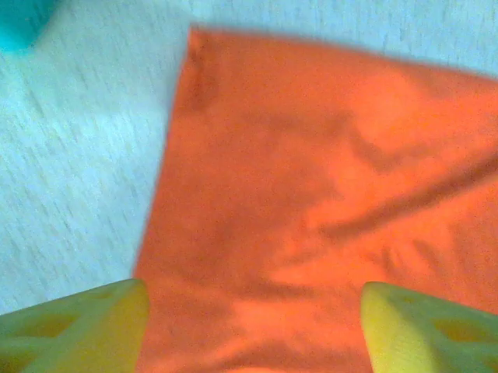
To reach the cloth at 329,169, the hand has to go right.
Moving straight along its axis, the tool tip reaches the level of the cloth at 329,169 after 17.1cm.
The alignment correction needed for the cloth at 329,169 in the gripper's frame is 6.4cm to the right and 3.2cm down.
